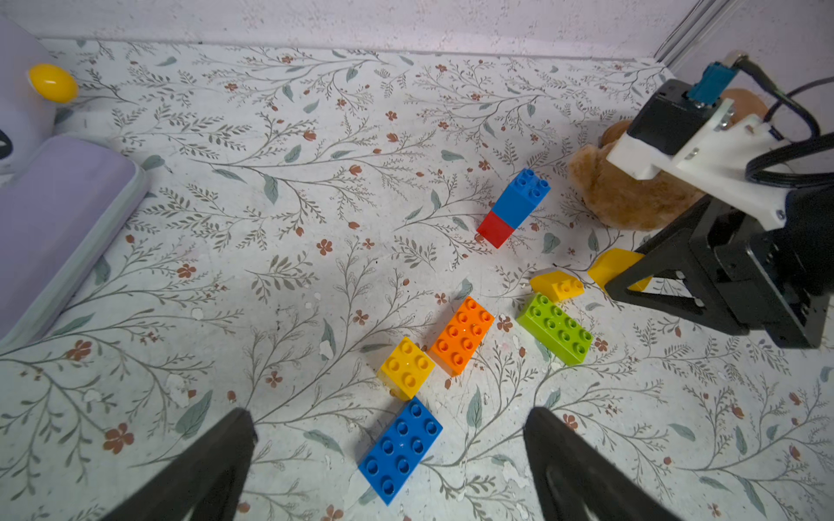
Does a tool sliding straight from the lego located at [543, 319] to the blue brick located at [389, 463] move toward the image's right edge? no
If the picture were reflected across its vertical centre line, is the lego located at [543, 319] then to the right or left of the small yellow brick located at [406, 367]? left
